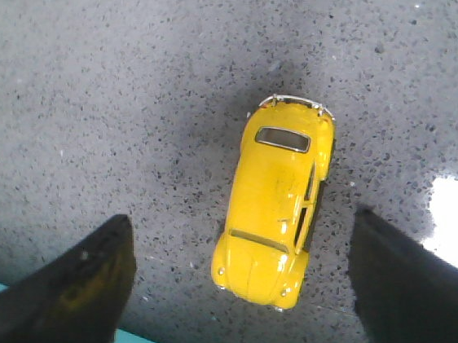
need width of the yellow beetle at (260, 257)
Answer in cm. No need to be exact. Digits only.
4
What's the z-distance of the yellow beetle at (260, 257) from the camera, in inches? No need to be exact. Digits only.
7
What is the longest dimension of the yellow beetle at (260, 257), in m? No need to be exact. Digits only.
0.10
